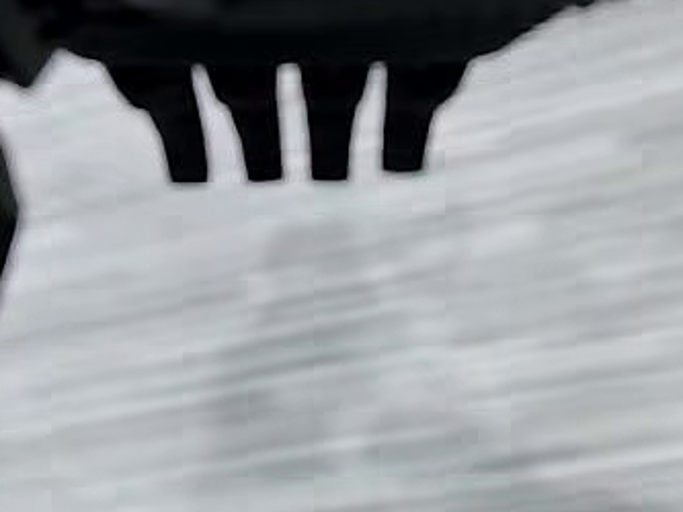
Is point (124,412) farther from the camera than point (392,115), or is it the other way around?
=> Point (124,412)
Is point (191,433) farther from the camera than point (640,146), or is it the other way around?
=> Point (191,433)
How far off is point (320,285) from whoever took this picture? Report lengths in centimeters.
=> About 67.3 cm
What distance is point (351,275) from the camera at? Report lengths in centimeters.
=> About 66.4 cm
